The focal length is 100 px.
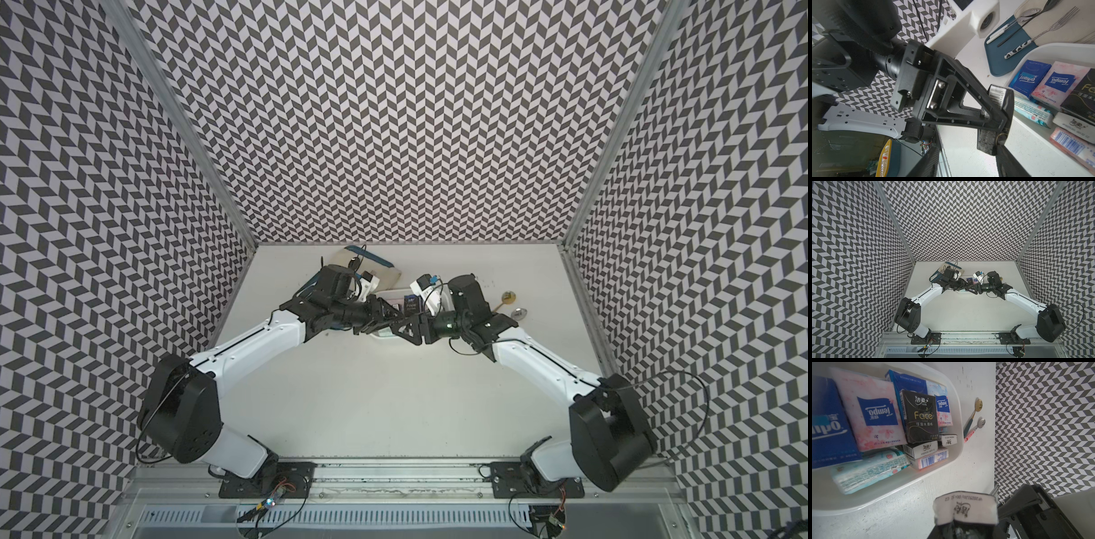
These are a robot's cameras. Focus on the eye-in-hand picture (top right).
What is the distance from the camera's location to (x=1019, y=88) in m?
0.214

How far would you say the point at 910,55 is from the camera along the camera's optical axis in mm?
87

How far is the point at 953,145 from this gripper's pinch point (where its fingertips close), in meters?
0.294

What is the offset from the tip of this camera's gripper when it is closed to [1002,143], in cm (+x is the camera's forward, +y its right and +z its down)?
(-0.1, 3.6, -0.6)

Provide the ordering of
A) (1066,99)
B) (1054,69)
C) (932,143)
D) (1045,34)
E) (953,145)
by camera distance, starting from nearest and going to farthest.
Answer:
(1066,99), (1054,69), (1045,34), (953,145), (932,143)

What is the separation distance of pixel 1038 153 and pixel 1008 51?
0.273m

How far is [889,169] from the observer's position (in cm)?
49.3

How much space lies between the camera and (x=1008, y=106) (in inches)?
3.63

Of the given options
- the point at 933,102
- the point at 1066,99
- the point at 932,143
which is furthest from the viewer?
the point at 932,143

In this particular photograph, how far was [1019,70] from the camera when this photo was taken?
0.757 ft

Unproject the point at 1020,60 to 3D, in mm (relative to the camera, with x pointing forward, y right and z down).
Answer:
(290, 181, -85)

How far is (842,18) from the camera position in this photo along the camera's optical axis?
0.240 ft

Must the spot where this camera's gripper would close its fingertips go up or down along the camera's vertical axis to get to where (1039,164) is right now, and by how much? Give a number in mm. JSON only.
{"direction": "down", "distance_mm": 81}

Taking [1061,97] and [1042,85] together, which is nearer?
[1061,97]

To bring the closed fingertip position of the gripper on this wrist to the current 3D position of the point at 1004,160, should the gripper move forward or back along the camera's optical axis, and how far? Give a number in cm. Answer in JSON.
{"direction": "back", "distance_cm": 2.4}

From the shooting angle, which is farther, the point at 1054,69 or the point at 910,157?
the point at 910,157

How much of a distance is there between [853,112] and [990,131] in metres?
0.417

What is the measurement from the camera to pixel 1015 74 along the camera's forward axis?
0.233 meters

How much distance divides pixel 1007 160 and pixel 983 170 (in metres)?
0.243

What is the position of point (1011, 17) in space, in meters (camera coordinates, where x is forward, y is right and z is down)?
(0.375, 0.200, -0.261)

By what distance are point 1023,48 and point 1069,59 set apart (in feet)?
0.411

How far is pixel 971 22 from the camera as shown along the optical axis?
10.1cm

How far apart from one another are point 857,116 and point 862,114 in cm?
1.1

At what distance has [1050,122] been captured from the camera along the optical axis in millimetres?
169

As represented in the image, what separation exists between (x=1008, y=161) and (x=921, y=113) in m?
0.078

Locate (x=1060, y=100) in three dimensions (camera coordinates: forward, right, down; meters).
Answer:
(0.162, 0.169, 0.014)
